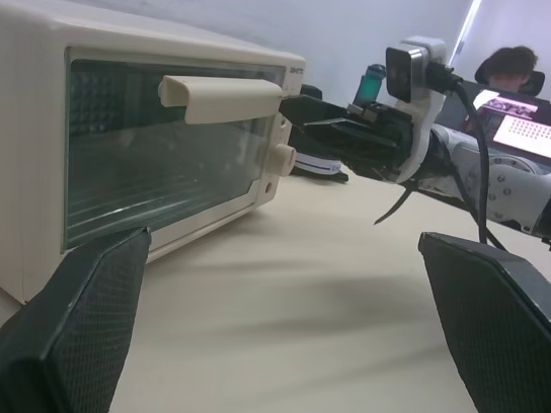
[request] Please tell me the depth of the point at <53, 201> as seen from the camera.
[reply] Roughly 21.1 cm.
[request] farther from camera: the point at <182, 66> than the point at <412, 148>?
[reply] No.
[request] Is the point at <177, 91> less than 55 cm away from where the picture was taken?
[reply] Yes.
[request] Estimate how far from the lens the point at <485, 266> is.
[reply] Roughly 7.7 cm.
